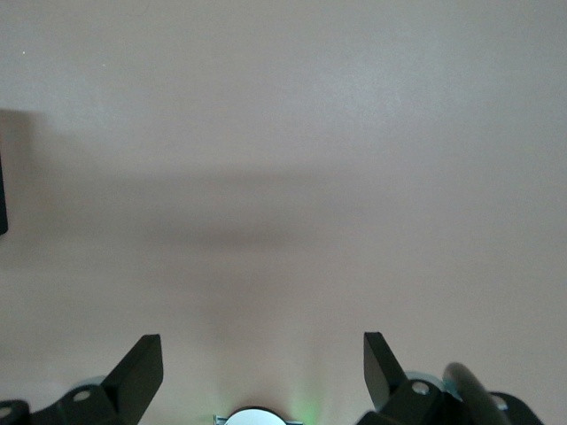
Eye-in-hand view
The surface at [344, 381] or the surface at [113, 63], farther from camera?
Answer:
The surface at [344, 381]
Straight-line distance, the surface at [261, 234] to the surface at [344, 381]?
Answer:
34.0cm
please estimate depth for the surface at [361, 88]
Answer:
53.9cm
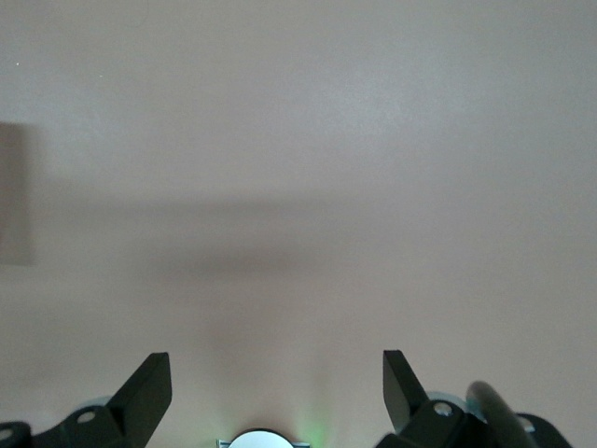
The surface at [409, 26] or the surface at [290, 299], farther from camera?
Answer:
The surface at [290, 299]
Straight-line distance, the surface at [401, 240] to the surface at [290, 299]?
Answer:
22.1cm
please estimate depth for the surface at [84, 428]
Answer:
9.8cm
